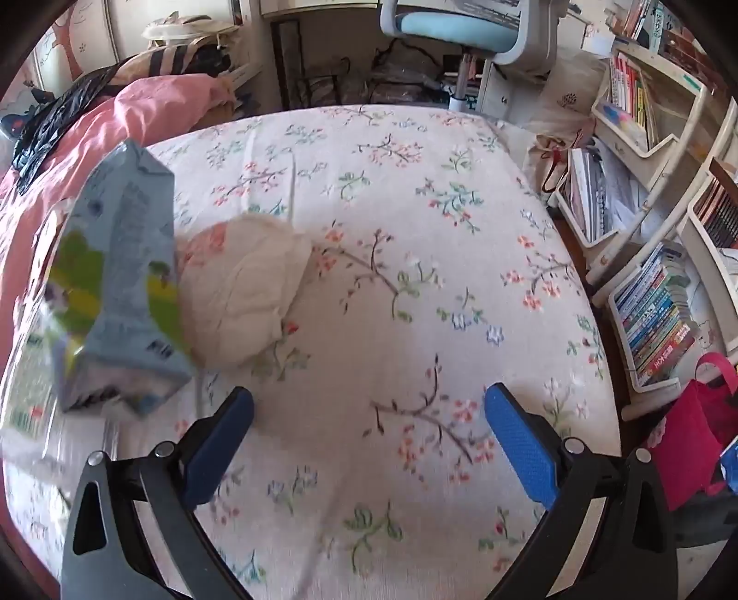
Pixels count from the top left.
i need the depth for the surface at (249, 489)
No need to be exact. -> Roughly 0.09 meters
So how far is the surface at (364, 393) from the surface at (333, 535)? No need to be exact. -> Roughly 0.06 meters
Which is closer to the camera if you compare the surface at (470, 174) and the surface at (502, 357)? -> The surface at (502, 357)
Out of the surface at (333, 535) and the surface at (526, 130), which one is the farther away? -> The surface at (526, 130)
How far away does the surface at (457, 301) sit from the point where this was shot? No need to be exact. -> Roughly 0.14 meters
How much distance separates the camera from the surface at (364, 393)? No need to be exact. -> Roughly 0.11 meters
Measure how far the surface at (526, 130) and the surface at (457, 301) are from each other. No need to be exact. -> Roughly 0.82 meters
